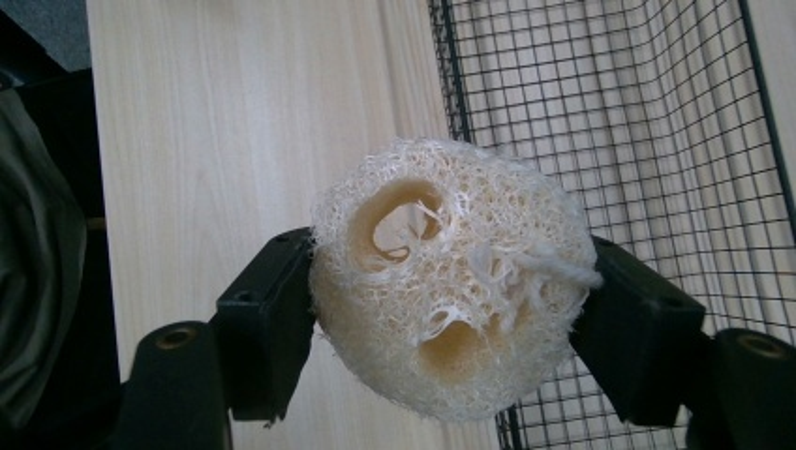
Q: What does the pale loofah sponge measure across in millimeters? Just the number.
A: 58
